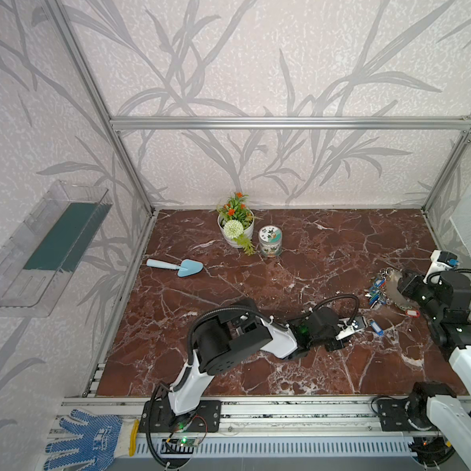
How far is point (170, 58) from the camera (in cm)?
84.2
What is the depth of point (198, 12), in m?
0.76
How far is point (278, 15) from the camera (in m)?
0.76
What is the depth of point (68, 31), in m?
0.76
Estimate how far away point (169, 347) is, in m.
0.87
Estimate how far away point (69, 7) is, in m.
0.74
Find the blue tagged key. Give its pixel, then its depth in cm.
(373, 324), 91.0 cm
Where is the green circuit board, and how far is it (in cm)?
(190, 441), 71.3 cm
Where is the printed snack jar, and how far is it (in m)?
(270, 237), 1.034 m
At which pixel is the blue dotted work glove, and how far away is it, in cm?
(102, 440), 70.5 cm
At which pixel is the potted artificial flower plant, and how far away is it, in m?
(236, 222), 0.967 m
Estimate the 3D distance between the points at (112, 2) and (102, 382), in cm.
100.4
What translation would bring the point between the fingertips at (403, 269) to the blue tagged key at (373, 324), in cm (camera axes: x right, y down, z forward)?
-5.5, 18.3, 8.9
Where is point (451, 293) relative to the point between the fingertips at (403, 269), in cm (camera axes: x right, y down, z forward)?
0.0, 2.2, -22.3
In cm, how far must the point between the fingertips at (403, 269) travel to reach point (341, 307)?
24.0
